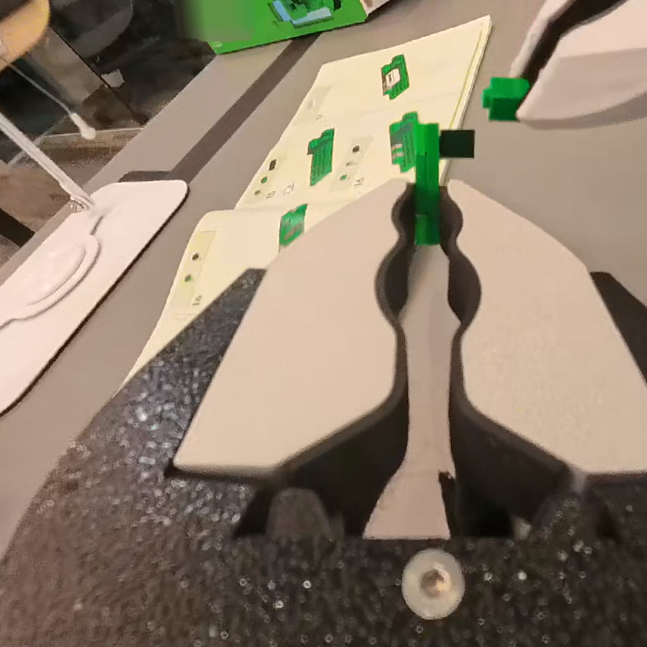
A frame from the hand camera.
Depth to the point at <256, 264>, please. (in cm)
It's about 33.6 centimetres away.
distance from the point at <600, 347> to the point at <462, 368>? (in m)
Roughly 0.022 metres.
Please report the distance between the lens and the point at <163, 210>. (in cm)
About 47.4 centimetres from the camera.
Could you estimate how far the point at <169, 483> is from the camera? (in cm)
7.1 centimetres.
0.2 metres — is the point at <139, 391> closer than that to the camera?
Yes
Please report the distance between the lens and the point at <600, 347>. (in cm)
Approximately 7.5 centimetres.
